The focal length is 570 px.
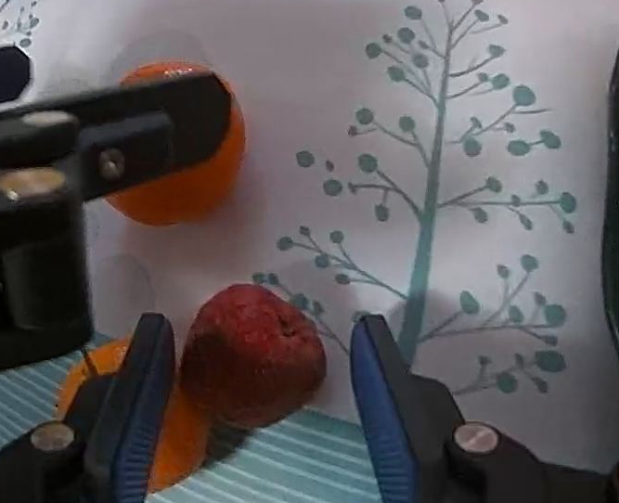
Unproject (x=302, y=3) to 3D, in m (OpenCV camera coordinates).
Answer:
(-0.002, -0.083, 0.178)

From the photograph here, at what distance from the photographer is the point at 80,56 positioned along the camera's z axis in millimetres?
206

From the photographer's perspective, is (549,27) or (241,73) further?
(241,73)

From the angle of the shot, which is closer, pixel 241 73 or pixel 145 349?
pixel 145 349

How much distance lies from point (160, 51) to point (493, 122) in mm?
121

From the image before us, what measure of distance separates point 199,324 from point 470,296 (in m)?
0.066

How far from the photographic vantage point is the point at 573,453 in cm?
11.8

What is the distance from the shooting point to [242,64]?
7.02 inches

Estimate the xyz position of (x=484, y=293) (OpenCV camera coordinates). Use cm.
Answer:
(4.3, 1.1, 13.6)

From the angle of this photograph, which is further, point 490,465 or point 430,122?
point 430,122

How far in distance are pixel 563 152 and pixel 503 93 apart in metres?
0.024

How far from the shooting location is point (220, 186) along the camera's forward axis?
151 millimetres

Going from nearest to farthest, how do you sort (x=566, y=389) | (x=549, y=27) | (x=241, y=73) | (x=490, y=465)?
(x=490, y=465) < (x=566, y=389) < (x=549, y=27) < (x=241, y=73)

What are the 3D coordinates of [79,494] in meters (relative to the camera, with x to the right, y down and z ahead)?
(-0.033, 0.037, 0.073)

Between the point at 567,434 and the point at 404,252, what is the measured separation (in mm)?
63

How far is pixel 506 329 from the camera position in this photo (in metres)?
0.132

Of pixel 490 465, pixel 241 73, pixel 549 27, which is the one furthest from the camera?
pixel 241 73

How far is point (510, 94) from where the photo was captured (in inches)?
5.79

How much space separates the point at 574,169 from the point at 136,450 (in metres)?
0.121

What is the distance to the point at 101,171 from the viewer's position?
83 mm

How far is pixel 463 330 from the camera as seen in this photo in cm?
13.5

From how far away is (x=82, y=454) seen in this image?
0.078 metres
